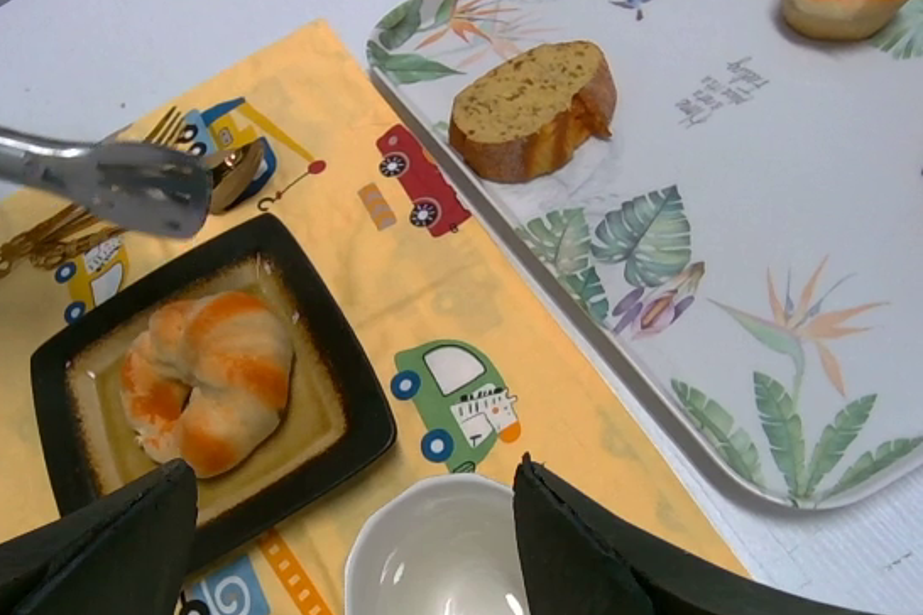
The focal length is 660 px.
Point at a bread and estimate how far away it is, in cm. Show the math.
Location: (523, 119)
Endpoints: (458, 152), (611, 76)
Span in pixels = √((611 - 458)² + (152 - 76)²) = 171 px
Actual span ≈ 10.5 cm
Distance = focal length · actual span / span in pixels = 660 · 10.5 / 171 = 40.5 cm
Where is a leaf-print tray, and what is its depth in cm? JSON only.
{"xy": [737, 240], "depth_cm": 36.7}
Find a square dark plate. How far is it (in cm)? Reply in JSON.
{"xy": [342, 418], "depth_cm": 37.2}
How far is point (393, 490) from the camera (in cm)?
36.4
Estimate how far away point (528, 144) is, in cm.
40.3
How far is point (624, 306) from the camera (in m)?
0.369
